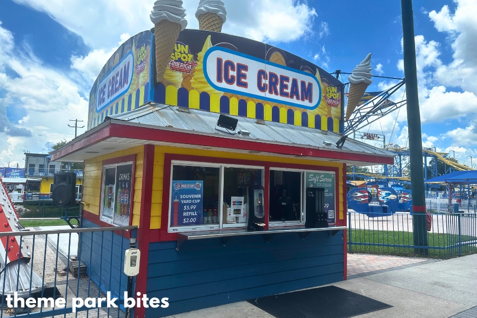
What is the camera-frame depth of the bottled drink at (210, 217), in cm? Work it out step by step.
Edges: (210, 208), (209, 223)
Physical size across the view ≈ 23.9 cm
Size in the image = √((210 - 209)² + (223 - 208)²) = 15 px
Focal length ≈ 320 px
Distance from the camera = focal length · physical size / size in the image = 320 · 23.9 / 15 = 509.9 cm
